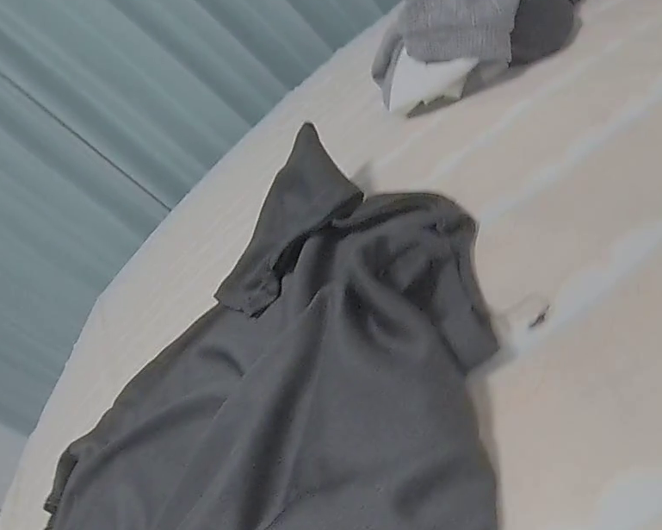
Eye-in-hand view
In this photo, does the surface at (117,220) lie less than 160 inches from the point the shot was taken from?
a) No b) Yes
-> b
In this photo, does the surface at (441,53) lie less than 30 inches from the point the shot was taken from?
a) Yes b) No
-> a
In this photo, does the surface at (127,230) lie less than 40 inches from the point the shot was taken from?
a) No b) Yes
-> a
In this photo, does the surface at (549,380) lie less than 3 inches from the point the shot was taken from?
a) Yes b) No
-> b
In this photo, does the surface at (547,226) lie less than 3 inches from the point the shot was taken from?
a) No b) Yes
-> a
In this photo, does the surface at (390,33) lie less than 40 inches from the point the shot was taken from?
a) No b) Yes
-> b
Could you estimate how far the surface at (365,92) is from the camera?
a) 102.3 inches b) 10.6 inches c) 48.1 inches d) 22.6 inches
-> d
